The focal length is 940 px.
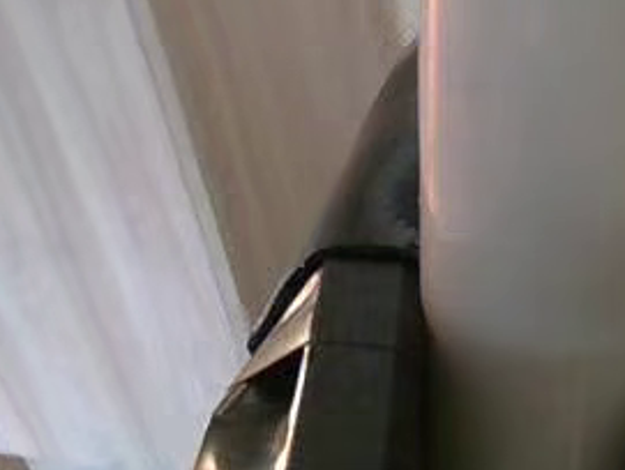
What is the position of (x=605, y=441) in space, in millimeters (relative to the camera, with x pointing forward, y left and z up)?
(74, -23, -17)

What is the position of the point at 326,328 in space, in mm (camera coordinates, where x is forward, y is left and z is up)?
(67, -1, -6)

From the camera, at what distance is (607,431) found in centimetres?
7.3

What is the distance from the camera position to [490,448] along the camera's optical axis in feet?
0.251

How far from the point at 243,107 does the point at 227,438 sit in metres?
0.702

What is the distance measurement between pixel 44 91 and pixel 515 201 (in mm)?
698

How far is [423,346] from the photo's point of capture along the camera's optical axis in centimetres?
7.2

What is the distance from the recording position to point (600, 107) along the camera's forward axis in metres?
0.056

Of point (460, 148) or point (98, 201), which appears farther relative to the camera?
point (98, 201)

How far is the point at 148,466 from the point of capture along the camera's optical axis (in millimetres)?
983

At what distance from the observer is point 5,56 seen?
71.3 centimetres

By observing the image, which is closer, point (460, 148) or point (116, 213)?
point (460, 148)

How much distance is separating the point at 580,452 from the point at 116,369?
33.78 inches

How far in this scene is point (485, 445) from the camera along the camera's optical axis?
77 millimetres

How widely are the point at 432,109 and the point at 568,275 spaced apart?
1.5 centimetres

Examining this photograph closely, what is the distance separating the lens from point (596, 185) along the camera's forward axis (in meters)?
0.059

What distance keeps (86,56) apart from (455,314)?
64.5 cm

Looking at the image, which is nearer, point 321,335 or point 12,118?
point 321,335

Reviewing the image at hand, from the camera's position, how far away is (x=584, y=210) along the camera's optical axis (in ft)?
0.196

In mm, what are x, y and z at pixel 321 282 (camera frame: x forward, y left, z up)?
(71, -1, -3)

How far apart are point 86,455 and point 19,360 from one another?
12.8 cm
